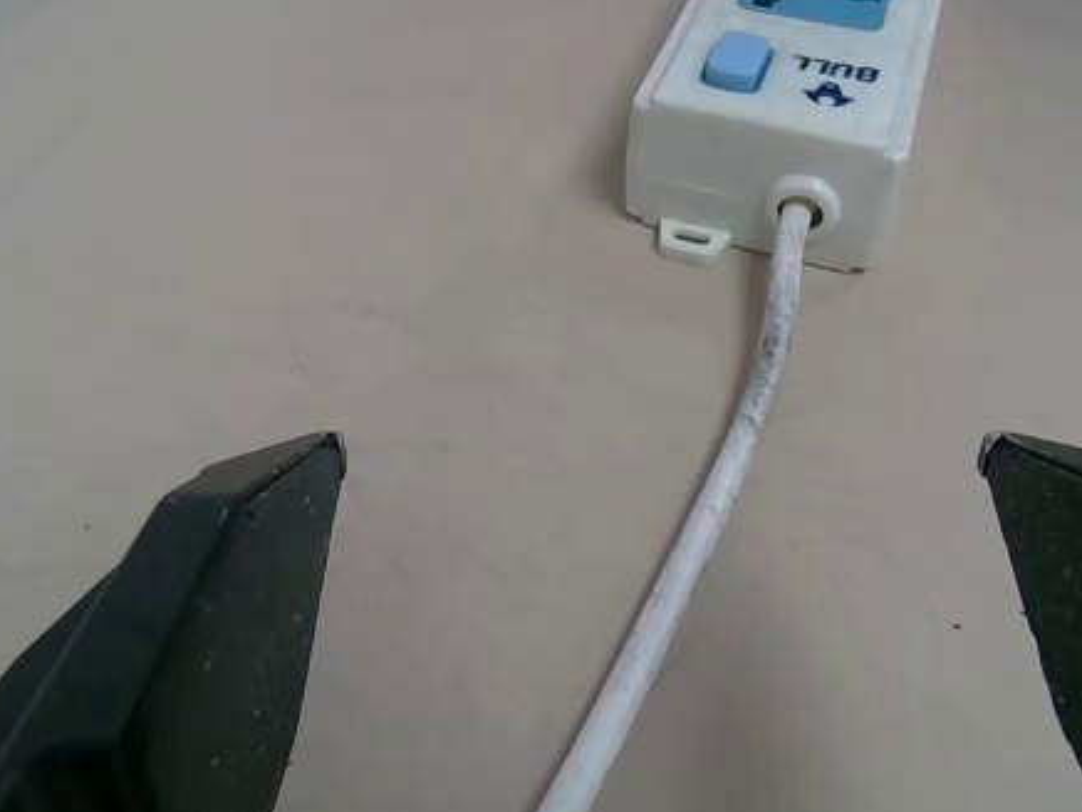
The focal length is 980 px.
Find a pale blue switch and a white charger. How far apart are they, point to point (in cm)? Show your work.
Pale blue switch: pixel (741, 58), depth ≈ 19.6 cm
White charger: pixel (778, 95), depth ≈ 19.3 cm
Offset across the image ≈ 1.1 cm
Depth offset = 19.6 - 19.3 = 0.3 cm
Total distance = sqrt(offset across the image^2 + depth offset^2) = sqrt(1.1^2 + 0.3^2) = 1.1 cm
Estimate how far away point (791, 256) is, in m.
0.19
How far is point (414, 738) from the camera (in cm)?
14.2
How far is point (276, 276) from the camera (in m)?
0.21
